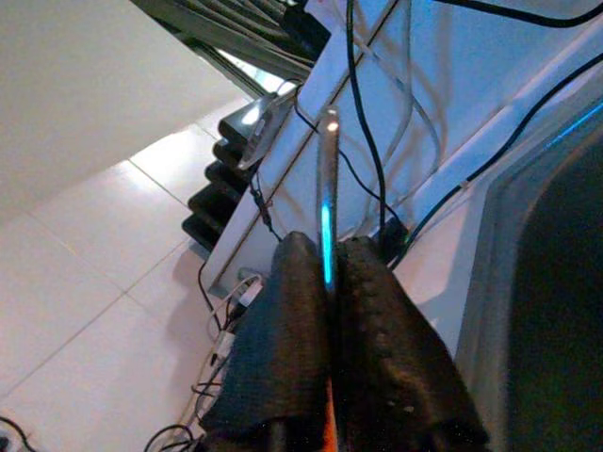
Q1. closer one? the surface at (x=338, y=357) / the surface at (x=28, y=230)
Reply in plain English.
A1. From the camera's viewpoint, the closer of the surface at (x=338, y=357) and the surface at (x=28, y=230) is the surface at (x=338, y=357).

Q2. Give me the depth of the surface at (x=481, y=78). Reply in plain English.
A2. The surface at (x=481, y=78) is at a depth of 0.404 m.

Q3. What depth would a depth sensor at the camera report for the surface at (x=106, y=332)? Reply in plain English.
A3. In camera coordinates, the surface at (x=106, y=332) has a depth of 0.739 m.

Q4. Is the distance from the camera to the surface at (x=461, y=71) greater than the distance to the surface at (x=57, y=199)? Return a boolean.
A4. False

Q5. From this vantage point, how far off is the surface at (x=493, y=237)? Reply in plain English.
A5. The distance between the lens and the surface at (x=493, y=237) is 0.315 m.

Q6. How far is the surface at (x=106, y=332) from the surface at (x=338, y=357)? Reply in plain English.
A6. The distance separating the surface at (x=106, y=332) and the surface at (x=338, y=357) is roughly 0.803 m.

